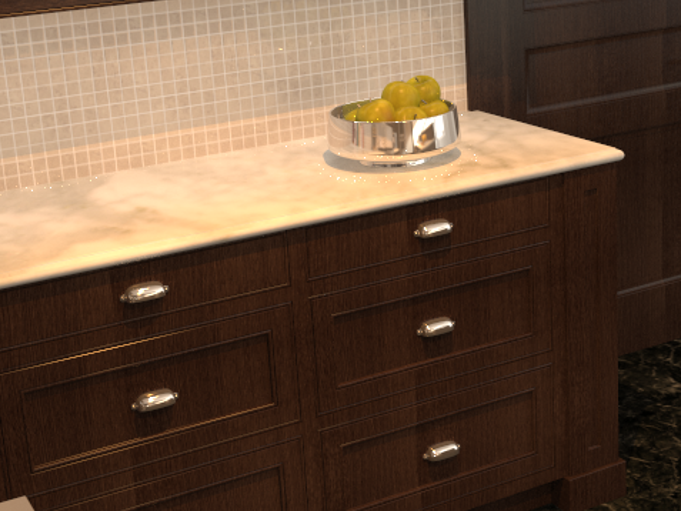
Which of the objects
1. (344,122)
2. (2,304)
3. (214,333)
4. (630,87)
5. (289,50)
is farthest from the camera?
(630,87)

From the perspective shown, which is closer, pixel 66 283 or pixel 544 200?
pixel 66 283

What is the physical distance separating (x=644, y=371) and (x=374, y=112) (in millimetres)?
1576

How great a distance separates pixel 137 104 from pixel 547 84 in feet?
4.24

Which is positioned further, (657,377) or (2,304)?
(657,377)

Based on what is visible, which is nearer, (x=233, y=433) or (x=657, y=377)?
(x=233, y=433)

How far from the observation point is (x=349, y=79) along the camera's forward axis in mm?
3275

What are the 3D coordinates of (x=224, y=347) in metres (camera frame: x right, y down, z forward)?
(-0.24, 0.19, 2.63)

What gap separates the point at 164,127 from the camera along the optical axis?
3075mm

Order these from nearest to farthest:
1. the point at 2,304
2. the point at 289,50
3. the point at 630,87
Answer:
1. the point at 2,304
2. the point at 289,50
3. the point at 630,87

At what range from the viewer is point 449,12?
11.0 ft

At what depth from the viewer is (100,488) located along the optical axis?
2.57 meters

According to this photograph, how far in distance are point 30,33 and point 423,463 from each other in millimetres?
1338

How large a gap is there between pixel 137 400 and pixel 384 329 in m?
0.57

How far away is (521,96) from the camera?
11.9 ft

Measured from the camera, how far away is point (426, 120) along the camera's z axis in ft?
9.28

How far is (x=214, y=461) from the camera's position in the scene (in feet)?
8.78

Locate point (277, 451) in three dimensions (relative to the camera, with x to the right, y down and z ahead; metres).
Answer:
(-0.13, 0.42, 2.74)

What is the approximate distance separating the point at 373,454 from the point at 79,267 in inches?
33.4

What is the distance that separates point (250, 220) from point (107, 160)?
61cm

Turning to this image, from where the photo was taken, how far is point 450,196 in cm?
278

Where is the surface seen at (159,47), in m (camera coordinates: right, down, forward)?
(-0.44, -0.50, 3.02)

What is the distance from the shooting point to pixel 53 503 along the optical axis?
2.53 m
